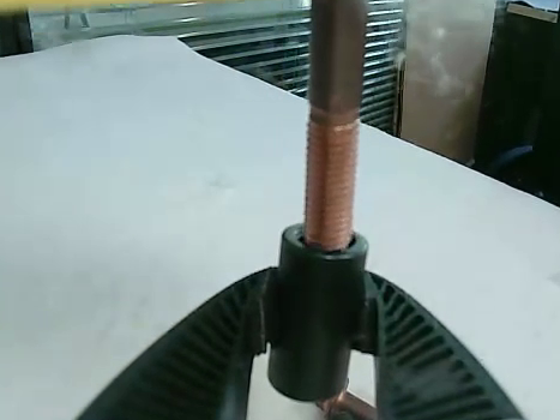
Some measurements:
The camera depth at the black sleeve at (315, 346) is 12.1 cm.
The camera is separated from the copper bolt at (331, 173) by 10.4 cm.
The camera is separated from the white table at (82, 208) by 39.9 cm.
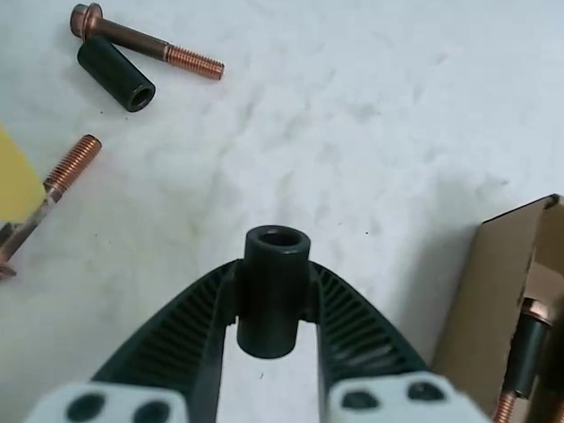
The camera depth at the black sleeve at (275, 286) is 12.0 cm.
The camera is separated from the spot at pixel (324, 190) by 20.7 cm.
The camera is separated from the spot at pixel (271, 266) by 11.8 cm.
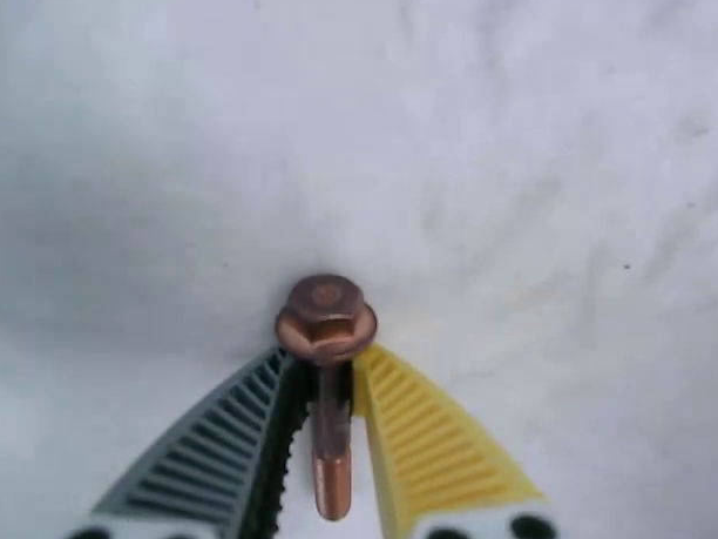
The camera depth at the copper bolt at (327, 321) is 10.4 cm.
The camera is separated from the spot at pixel (59, 512) by 14.8 cm.
The camera is separated from the spot at pixel (339, 172) by 10.2 cm.
